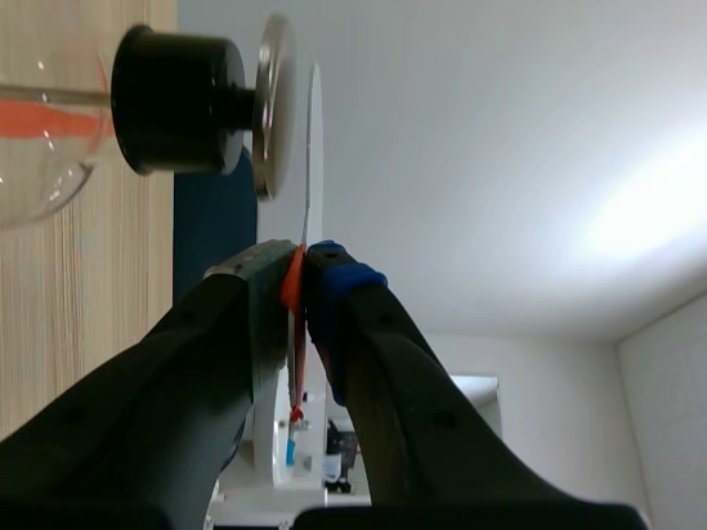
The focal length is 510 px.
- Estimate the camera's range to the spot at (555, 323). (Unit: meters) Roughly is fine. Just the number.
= 2.61
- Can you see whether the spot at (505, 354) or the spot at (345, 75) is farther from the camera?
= spot at (505, 354)
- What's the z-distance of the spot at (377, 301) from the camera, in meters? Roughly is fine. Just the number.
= 0.10
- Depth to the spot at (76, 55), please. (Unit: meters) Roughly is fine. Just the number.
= 0.30
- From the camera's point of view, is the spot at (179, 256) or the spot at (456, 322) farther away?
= spot at (456, 322)
